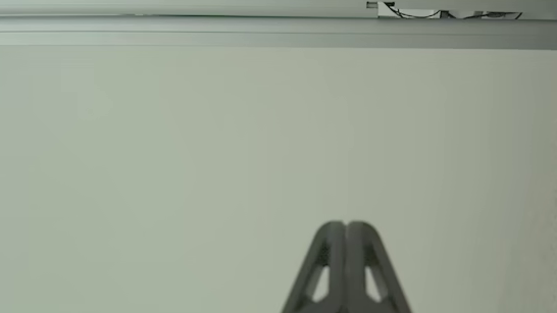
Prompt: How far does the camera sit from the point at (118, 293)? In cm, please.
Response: Roughly 97.3 centimeters.

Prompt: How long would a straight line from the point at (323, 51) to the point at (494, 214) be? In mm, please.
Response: Roughly 377 millimeters.

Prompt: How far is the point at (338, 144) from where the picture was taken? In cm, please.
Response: Roughly 74.5 centimeters.

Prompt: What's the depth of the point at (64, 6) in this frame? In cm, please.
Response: Roughly 70.8 centimeters.

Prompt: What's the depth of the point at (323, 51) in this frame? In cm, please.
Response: Roughly 68.1 centimeters.

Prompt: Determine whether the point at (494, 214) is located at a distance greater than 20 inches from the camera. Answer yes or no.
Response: Yes.

